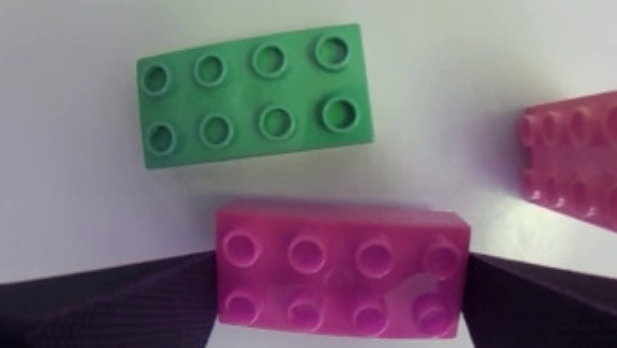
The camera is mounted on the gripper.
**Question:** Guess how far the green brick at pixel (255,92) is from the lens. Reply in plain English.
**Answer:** The depth is 10.7 cm.

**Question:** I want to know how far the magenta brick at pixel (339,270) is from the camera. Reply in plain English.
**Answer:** Close to 10.4 cm.

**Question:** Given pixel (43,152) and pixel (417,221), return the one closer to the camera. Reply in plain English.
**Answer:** Pixel (417,221) is closer to the camera.

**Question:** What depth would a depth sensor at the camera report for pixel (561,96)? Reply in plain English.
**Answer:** About 11.9 cm from the camera.

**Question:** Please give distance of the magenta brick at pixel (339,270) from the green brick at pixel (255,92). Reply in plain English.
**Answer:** Straight line: 5.0 cm.

